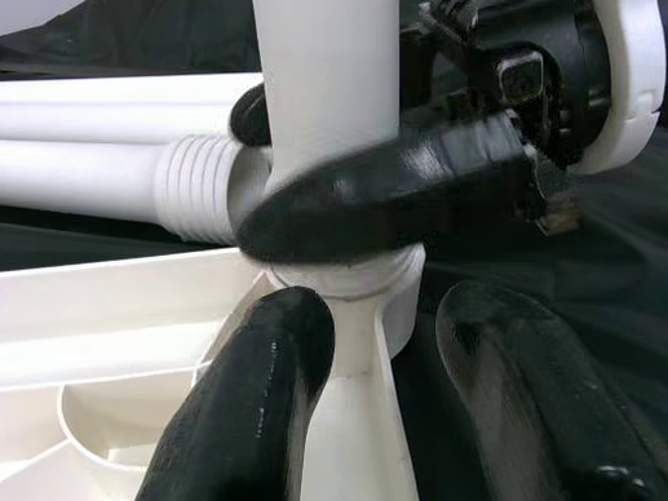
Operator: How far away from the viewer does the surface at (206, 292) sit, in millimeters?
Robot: 182 mm
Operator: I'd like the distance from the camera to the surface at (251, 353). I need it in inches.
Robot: 2.8 in
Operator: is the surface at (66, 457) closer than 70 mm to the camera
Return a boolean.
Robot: false
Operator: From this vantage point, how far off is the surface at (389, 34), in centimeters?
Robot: 12.8 cm
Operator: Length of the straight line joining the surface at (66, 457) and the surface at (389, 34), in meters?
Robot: 0.136 m
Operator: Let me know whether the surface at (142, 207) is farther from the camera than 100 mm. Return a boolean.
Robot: true
